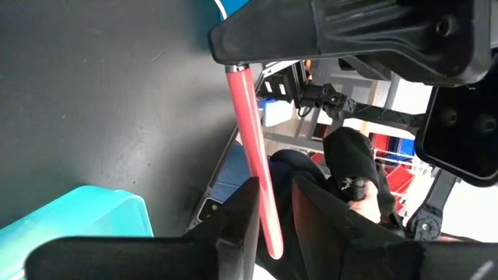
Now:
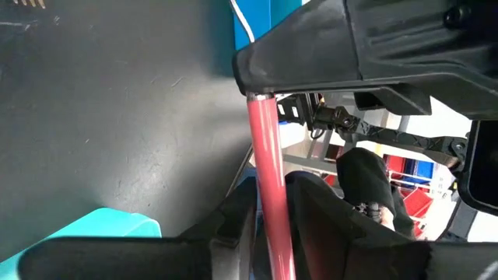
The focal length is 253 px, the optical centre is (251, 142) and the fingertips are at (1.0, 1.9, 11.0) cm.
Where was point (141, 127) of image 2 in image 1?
[122, 103]
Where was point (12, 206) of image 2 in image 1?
out of view
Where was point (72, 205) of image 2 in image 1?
[54, 182]
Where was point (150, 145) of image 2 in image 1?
[132, 122]
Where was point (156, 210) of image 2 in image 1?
[142, 187]
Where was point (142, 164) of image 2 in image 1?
[125, 141]
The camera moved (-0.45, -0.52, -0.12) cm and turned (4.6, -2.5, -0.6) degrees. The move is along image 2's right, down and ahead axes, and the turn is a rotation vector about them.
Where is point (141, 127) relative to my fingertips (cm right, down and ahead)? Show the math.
In image 1: (122, 103)
Lens distortion: small
Without the rotation = (122, 103) rotated by (-4.6, 2.5, 0.6) degrees = (137, 123)
Disparity in x = 137 - 141 = -4 px, too small to triangulate
Depth ≈ 27.9 cm
Right of the camera = (x - centre x) · depth / focal length = (141 - 251) · 27.9 / 253 = -12.1 cm
Down from the camera = (y - centre y) · depth / focal length = (127 - 142) · 27.9 / 253 = -1.7 cm
Offset = (right, down, depth) - fingertips = (-12.1, -1.7, 27.9) - (1.0, 1.9, 11.0) = (-13.1, -3.6, 16.9) cm
Between the fingers? no
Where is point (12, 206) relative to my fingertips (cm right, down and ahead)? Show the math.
In image 1: out of view, so can't triangulate
Depth ≈ 19.4 cm
Right of the camera ≈ -18.5 cm
Down from the camera ≈ 5.0 cm
Offset = (right, down, depth) - fingertips = (-18.5, 5.0, 19.4) - (1.0, 1.9, 11.0) = (-19.5, 3.1, 8.4) cm
Between the fingers? no
